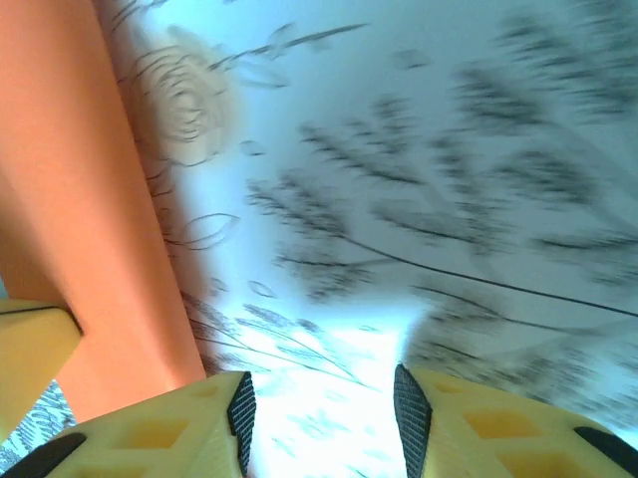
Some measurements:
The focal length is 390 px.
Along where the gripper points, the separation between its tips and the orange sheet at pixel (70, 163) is 2.8 cm.
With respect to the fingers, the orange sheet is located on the left.
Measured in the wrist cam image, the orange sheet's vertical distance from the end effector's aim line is 4.7 cm up.
